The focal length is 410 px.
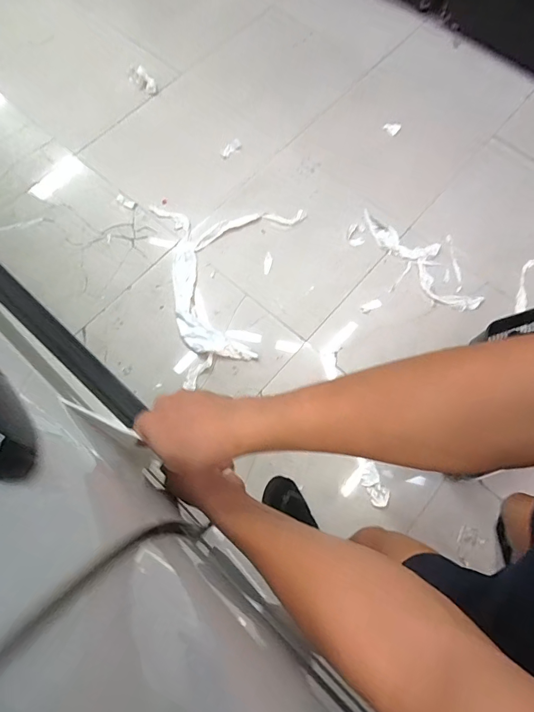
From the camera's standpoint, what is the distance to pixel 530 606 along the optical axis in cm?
45.4

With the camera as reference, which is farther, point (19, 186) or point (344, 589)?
point (19, 186)

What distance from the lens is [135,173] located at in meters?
1.70

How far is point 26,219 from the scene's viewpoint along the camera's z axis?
1.55 m

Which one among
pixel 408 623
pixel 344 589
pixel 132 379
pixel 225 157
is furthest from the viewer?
pixel 225 157

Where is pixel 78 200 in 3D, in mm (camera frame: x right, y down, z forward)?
(-737, -607, 1589)

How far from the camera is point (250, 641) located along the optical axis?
31.7cm

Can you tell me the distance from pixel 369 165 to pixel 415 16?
39.84 inches

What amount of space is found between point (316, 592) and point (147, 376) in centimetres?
113.3

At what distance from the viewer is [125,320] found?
1411 millimetres

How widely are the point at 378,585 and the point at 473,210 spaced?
66.85 inches

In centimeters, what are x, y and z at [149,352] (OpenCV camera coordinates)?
(-39.6, -1.3, 137.1)

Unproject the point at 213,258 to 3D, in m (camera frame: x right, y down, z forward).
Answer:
(-0.194, -0.355, 1.484)

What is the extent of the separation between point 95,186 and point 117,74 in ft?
2.01

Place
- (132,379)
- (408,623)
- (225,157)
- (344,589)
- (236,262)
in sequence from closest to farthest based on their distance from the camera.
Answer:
(408,623)
(344,589)
(132,379)
(236,262)
(225,157)

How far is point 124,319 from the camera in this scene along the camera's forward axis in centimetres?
141.1

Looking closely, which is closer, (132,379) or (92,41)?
(132,379)

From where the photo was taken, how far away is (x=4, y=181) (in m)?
1.64

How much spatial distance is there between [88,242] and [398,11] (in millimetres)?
1949

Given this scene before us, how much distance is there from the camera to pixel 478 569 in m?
1.14

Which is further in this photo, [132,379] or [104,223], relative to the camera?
[104,223]

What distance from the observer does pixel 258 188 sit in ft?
5.50

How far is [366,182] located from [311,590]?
168.9 cm
